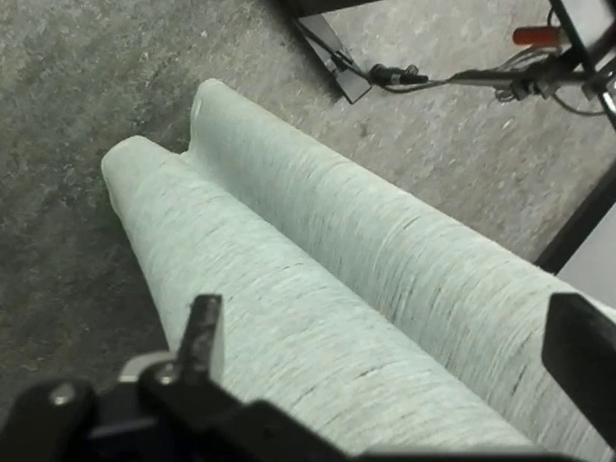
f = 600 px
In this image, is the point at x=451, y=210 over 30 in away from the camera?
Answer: Yes.
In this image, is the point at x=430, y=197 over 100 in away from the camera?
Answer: No.
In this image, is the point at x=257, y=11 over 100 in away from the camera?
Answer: No.
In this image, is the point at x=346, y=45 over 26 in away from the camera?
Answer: Yes.
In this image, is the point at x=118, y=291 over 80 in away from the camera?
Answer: No.
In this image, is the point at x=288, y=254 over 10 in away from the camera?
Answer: Yes.
